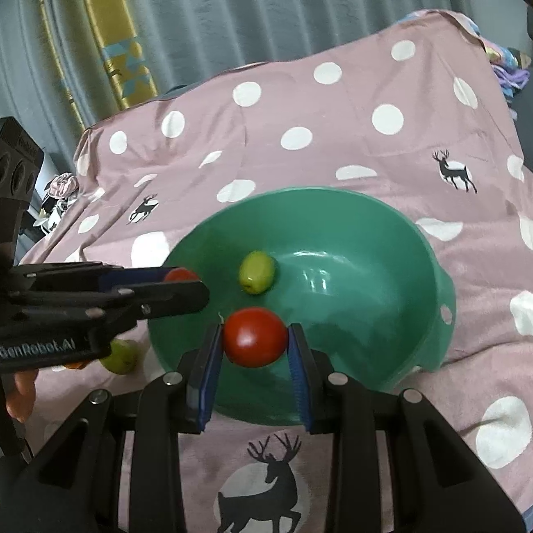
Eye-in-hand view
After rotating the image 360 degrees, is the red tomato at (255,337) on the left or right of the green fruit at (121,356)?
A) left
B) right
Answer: B) right
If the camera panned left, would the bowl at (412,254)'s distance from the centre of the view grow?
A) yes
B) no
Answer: A) yes
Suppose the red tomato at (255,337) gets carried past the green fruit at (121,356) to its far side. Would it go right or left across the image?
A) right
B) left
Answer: B) left
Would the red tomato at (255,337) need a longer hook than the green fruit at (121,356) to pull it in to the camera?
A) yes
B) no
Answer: B) no
